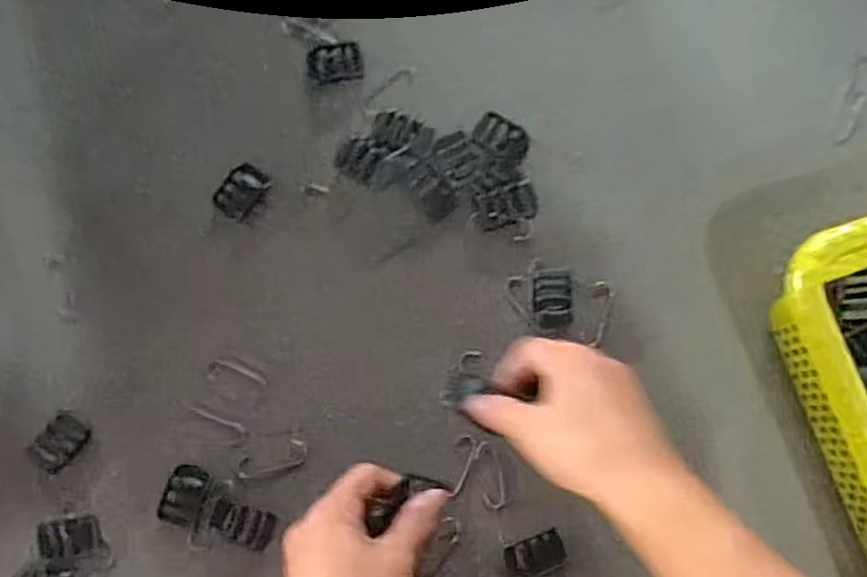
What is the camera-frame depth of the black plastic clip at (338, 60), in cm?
48.1
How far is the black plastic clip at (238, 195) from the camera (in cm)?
46.6
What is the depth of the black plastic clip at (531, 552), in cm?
44.7
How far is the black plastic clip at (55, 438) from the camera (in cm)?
44.7
